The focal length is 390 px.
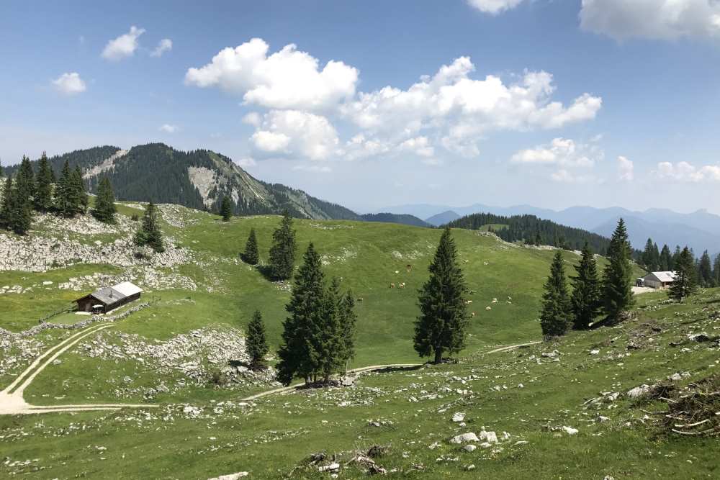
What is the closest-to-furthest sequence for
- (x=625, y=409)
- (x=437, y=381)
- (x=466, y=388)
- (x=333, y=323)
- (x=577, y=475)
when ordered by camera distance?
1. (x=577, y=475)
2. (x=625, y=409)
3. (x=466, y=388)
4. (x=437, y=381)
5. (x=333, y=323)

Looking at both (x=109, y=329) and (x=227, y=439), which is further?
(x=109, y=329)

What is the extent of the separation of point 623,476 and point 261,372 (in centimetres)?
6017

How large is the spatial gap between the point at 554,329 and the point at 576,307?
7864 millimetres

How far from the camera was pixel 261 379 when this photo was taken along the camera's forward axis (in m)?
64.2

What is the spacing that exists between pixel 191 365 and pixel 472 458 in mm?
56215

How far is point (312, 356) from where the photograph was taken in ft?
166

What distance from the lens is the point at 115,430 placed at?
35.1 m

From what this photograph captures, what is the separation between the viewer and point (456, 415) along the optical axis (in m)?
26.8

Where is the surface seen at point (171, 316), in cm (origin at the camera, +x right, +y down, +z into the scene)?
(-3668, 1481, 7594)

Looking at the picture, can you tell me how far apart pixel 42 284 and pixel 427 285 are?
77.5 m

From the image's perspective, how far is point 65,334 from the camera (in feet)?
201

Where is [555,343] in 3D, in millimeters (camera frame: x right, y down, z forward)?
(26714, 14169, 53469)

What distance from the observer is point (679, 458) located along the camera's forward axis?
1430cm

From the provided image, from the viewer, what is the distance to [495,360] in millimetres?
53250

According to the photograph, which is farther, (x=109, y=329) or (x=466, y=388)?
(x=109, y=329)

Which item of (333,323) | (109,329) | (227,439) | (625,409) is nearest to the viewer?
(625,409)

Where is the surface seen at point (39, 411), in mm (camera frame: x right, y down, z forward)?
(-35277, 18925, 43031)

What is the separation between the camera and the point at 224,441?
28344 mm

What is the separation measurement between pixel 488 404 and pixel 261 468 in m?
16.3

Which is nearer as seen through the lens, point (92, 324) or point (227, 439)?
point (227, 439)

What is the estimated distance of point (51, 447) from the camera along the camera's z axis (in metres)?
32.7

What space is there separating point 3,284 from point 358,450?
8910 centimetres
